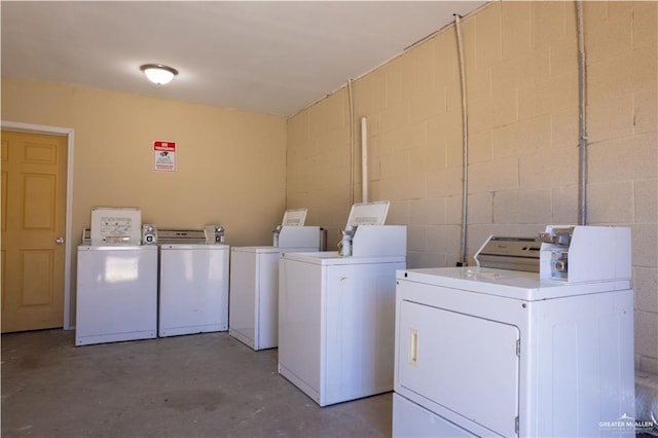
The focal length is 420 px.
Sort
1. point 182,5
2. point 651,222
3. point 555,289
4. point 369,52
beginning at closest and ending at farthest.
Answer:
point 555,289 → point 651,222 → point 182,5 → point 369,52

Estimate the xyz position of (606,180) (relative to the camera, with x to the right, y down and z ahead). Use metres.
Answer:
(1.41, -0.20, 2.12)

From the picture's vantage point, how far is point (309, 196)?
4984mm

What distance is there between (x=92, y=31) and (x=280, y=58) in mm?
1474

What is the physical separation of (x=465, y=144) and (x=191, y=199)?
3.33m

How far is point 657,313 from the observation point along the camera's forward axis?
195 centimetres

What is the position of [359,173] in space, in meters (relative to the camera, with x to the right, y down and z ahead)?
(0.30, -0.45, 4.09)

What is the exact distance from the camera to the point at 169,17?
118 inches

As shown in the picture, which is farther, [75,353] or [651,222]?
[75,353]

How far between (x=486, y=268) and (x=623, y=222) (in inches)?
26.8

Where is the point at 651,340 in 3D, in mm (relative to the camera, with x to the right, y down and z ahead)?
(1529, 578, 1977)

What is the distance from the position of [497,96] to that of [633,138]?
89 centimetres

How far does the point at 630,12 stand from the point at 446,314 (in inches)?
68.7

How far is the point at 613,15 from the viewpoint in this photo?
2.12 m

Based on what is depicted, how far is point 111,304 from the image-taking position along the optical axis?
3.98m

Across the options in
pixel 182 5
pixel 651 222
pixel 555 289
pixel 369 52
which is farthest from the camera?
pixel 369 52

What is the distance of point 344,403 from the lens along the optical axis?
2666 mm

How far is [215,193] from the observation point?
5129 millimetres

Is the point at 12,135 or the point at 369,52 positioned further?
the point at 12,135

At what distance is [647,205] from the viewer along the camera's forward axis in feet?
6.45

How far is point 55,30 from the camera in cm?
320

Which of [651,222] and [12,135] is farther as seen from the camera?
[12,135]

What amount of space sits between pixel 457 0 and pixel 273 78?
6.63 feet
